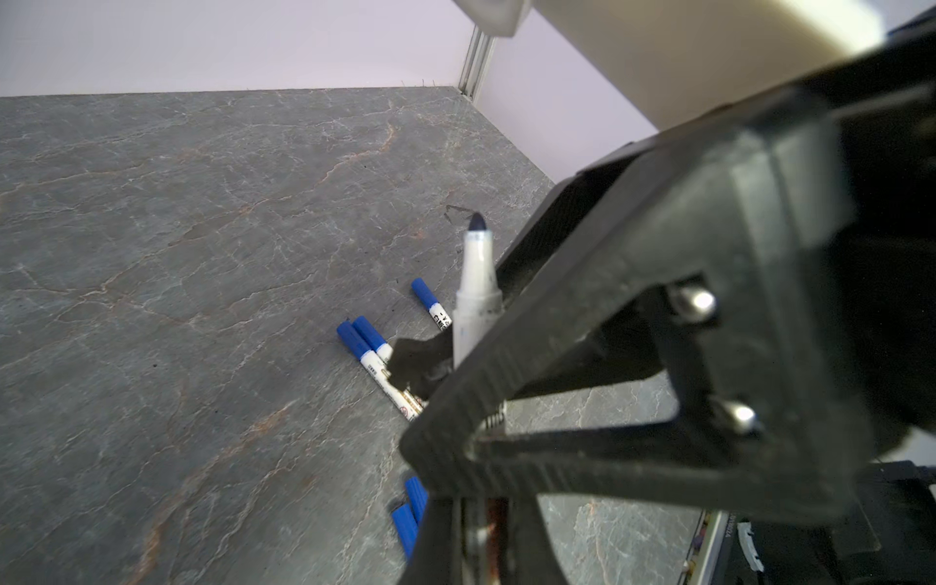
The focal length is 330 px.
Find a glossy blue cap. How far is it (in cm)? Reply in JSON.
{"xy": [420, 289], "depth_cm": 34.4}
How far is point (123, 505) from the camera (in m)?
0.19
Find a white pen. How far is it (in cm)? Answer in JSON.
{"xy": [479, 301], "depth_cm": 8.3}
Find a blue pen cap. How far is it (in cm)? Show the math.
Location: (349, 336)
Endpoints: (340, 325), (364, 354)
Apparent span = √((364 − 340)² + (354 − 325)²) = 38 px
Real span ≈ 3.3 cm
Depth = focal length × real span ÷ apparent span = 330 × 3.3 ÷ 38 = 28.7 cm
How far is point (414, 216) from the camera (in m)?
0.42
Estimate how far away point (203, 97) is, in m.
0.41
